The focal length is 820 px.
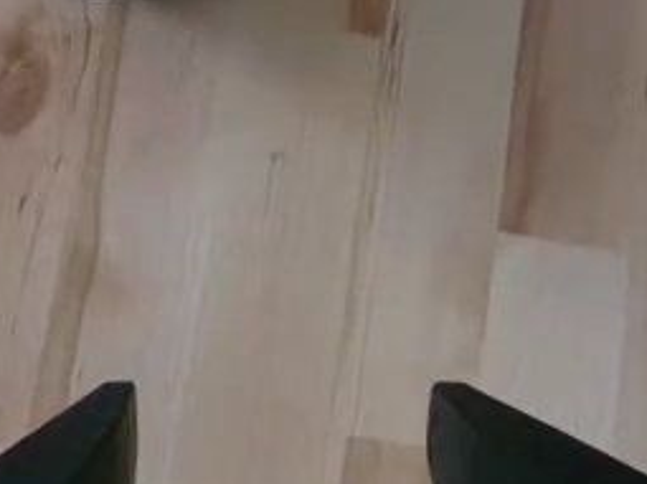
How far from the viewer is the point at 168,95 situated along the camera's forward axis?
25.9cm

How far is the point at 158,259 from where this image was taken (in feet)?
0.81

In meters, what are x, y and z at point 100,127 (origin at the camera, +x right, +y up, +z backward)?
(-0.070, 0.036, -0.253)

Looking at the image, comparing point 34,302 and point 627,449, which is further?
point 627,449

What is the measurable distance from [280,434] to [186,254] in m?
0.06

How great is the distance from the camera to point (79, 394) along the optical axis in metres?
0.24

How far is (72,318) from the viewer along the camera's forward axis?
240 millimetres

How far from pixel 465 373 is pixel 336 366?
40 mm

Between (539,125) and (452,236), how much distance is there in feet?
0.16

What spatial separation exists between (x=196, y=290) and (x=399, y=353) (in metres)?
0.07

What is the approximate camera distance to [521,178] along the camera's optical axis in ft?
0.90

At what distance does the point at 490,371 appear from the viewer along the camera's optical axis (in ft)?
0.86

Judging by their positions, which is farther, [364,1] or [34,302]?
[364,1]

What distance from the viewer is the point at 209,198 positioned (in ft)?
0.84

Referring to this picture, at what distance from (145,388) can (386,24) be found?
0.463ft

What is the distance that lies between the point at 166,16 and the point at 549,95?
0.417ft

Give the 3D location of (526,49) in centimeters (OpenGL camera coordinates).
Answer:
(6.5, 6.3, -28.5)

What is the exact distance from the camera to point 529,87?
282 mm

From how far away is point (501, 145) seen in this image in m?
0.28

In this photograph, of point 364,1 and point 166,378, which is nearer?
point 166,378

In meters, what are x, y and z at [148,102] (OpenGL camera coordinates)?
(-0.056, 0.044, -0.257)
